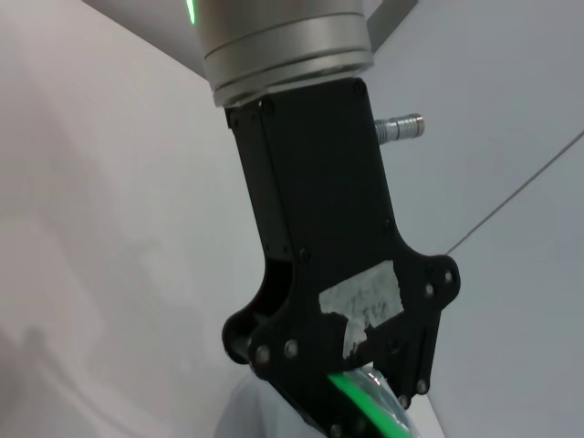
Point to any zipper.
I don't see any zipper in this image.
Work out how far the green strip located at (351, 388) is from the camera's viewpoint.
17.4 centimetres.
